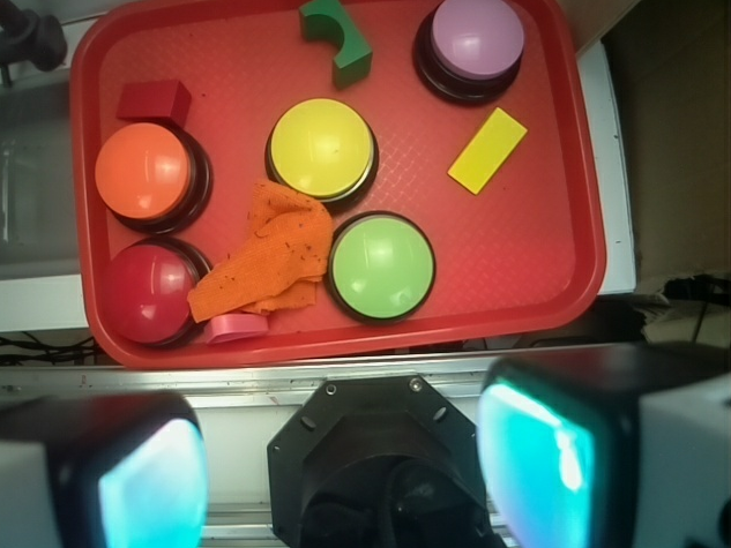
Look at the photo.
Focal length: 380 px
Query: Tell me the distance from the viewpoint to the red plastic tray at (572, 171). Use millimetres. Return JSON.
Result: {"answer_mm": 312}
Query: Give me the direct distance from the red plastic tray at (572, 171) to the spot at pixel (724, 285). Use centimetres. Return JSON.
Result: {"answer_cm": 14.0}
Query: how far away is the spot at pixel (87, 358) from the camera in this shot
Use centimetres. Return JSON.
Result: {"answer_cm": 29.1}
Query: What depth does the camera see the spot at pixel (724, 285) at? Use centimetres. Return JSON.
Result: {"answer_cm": 26.2}
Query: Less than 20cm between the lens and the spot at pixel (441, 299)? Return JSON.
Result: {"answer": false}
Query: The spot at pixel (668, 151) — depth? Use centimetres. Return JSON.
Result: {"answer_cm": 29.5}
